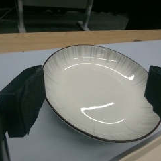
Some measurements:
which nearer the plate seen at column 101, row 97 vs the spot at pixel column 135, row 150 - the spot at pixel column 135, row 150
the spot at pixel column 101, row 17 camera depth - 206.1 cm
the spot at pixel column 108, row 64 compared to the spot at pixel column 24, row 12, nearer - the spot at pixel column 108, row 64
